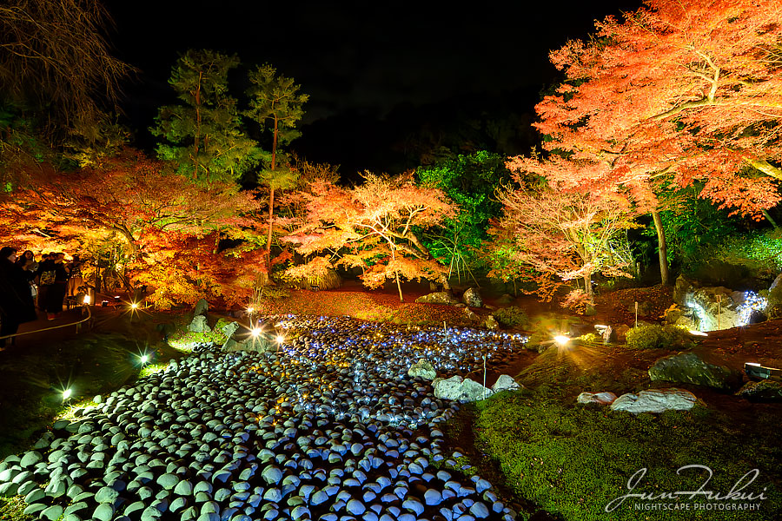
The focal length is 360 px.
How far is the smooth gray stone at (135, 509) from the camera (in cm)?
304.8
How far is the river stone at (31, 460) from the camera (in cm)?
373.8
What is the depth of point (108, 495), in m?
3.15
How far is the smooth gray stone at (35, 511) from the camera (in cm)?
305.1
